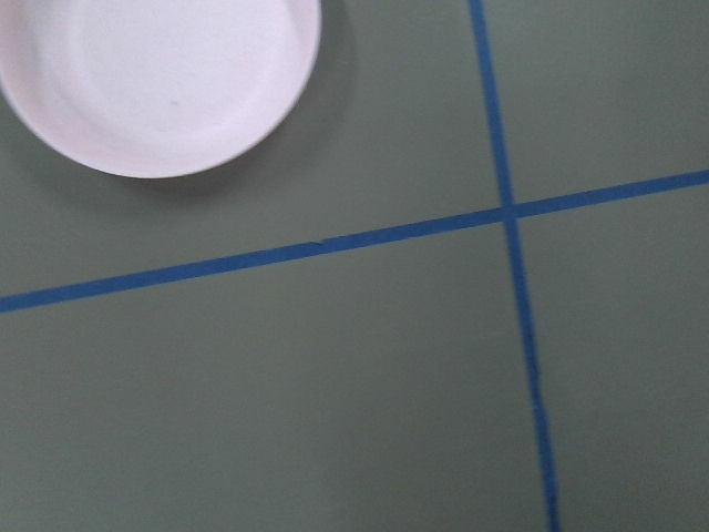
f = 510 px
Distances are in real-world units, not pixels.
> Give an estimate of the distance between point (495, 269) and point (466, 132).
around 10.2 cm
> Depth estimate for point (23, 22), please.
around 34.2 cm
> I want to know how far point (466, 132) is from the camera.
around 37.4 cm
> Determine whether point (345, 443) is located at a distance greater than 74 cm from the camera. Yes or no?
no
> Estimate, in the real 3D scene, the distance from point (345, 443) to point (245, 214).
around 17.6 cm
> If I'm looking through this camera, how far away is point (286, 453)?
around 35.9 cm
